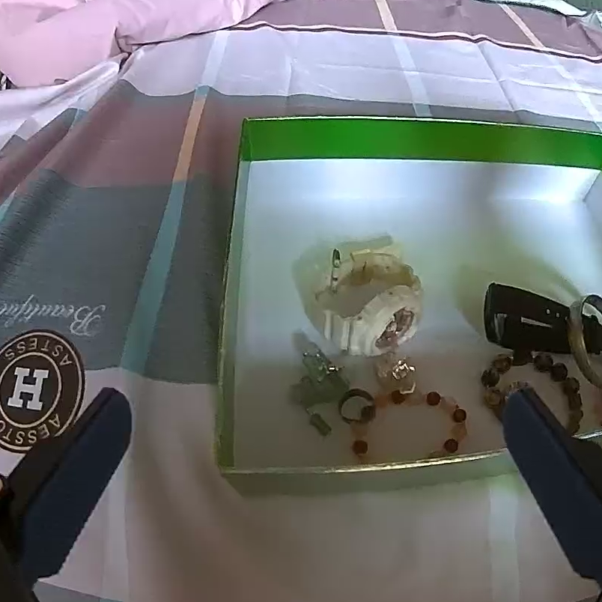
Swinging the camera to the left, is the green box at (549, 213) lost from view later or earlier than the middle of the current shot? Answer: Earlier
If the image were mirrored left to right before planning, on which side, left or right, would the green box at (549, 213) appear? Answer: Left
